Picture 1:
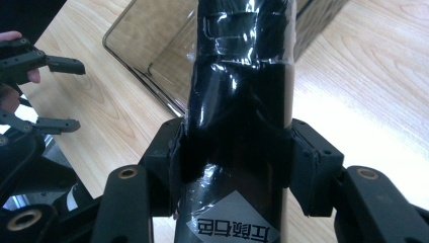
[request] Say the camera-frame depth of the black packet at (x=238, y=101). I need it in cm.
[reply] 7.5
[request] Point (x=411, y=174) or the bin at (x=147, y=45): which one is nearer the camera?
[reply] point (x=411, y=174)
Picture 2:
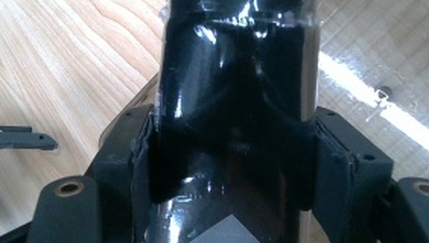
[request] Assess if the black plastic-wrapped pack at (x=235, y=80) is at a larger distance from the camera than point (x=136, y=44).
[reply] no
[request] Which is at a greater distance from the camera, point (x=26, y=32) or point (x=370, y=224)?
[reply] point (x=26, y=32)
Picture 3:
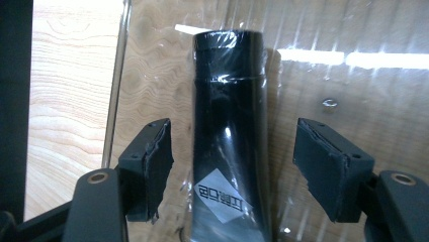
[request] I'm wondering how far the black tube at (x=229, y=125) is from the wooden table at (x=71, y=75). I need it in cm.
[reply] 20.0
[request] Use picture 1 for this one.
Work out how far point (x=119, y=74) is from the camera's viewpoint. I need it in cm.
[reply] 31.4
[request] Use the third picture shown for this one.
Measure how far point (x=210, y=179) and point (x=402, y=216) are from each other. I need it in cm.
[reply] 8.6
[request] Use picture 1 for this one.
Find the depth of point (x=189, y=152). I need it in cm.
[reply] 8.3
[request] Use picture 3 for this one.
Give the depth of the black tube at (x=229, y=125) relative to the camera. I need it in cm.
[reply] 11.0
